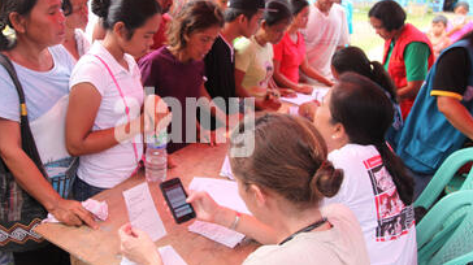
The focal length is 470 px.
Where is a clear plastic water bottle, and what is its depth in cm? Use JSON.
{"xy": [156, 157], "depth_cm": 178.2}
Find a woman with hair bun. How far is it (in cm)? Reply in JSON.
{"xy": [111, 105], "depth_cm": 158.3}
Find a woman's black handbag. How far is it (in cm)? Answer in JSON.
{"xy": [3, 187], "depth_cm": 145.9}
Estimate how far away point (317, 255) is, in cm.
101.4
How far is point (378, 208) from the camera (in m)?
1.357
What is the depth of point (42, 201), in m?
1.475
